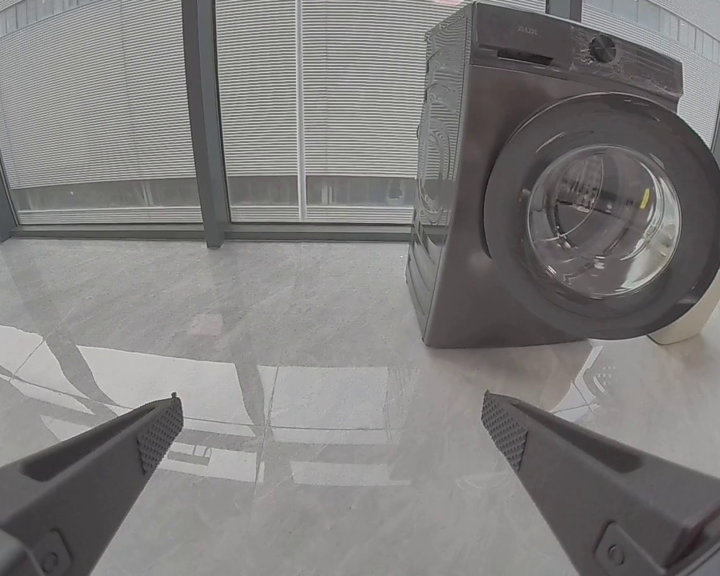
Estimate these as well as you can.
[request] When you look at this photo, can you tell me which of the two, pixel <277, 441> or pixel <505, 100>, is positioned farther away from the camera that took it? Tell me briefly.
[reply] It's pixel <277, 441>.
[request] How far does pixel <398, 529> lie from the point of view of this shot? Roughly is fine. Tell me briefly.
[reply] I'd estimate 0.53 m.
[request] Would pixel <401, 486> be more than 1.2 m from the camera in this shot?
[reply] Nope.
